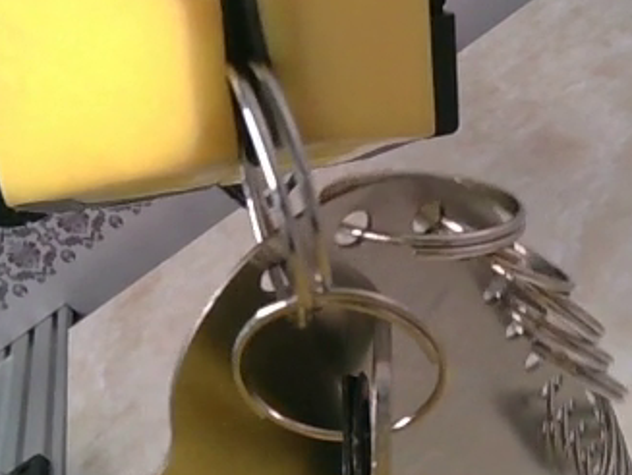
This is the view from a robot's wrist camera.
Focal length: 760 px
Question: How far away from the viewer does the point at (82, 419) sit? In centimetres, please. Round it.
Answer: Around 62 centimetres

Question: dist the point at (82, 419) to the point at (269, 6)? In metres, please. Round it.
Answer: Around 0.61 metres

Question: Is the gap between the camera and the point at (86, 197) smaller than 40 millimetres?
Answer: No

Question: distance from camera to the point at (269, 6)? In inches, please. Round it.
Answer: Around 2 inches

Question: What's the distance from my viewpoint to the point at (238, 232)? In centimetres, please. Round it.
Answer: Around 71 centimetres

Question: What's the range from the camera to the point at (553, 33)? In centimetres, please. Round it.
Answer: Around 65 centimetres

